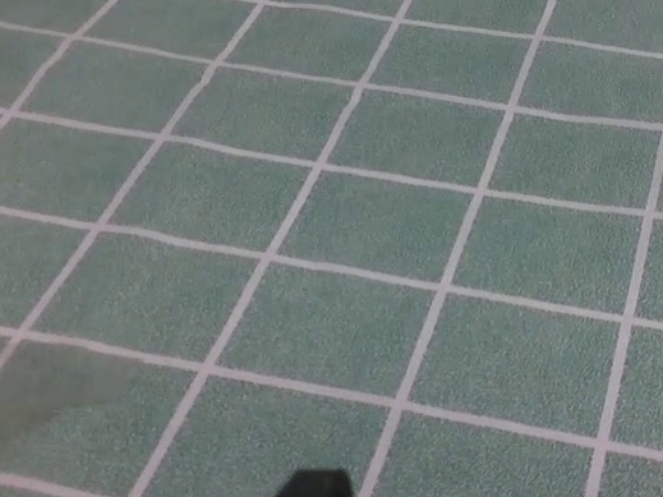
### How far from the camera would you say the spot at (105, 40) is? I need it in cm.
Its depth is about 39.8 cm.

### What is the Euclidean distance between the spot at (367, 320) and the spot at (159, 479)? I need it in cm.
It's about 6.5 cm.

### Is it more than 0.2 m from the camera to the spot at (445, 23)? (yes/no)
yes

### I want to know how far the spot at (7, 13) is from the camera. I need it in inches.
The spot at (7, 13) sits about 16.2 in away.

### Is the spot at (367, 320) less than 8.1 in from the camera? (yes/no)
no

